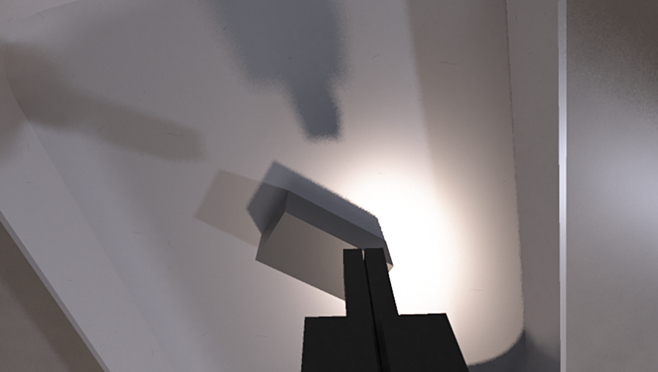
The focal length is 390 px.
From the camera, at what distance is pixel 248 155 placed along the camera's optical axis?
169mm

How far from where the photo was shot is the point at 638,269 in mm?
204

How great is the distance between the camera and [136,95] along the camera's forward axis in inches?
6.20

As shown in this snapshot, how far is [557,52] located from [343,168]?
0.090 meters

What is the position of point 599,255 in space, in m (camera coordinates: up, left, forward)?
(-0.036, -0.139, 0.200)

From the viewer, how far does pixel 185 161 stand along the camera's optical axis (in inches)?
6.67

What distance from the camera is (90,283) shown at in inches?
6.81

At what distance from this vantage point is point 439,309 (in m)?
0.208

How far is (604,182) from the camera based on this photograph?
0.183 meters

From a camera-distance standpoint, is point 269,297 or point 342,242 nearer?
point 342,242

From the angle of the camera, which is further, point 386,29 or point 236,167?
point 236,167

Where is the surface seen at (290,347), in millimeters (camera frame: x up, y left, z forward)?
(-90, 21, 216)

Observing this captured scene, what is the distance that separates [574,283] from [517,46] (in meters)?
0.134

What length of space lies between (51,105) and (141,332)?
0.117m

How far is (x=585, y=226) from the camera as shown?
0.193 m

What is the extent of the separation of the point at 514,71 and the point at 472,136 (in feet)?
0.098

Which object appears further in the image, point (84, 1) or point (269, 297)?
point (269, 297)

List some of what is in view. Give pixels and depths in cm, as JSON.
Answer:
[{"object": "block", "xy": [313, 244], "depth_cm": 16.4}, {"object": "tray", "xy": [260, 113], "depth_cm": 16.2}]
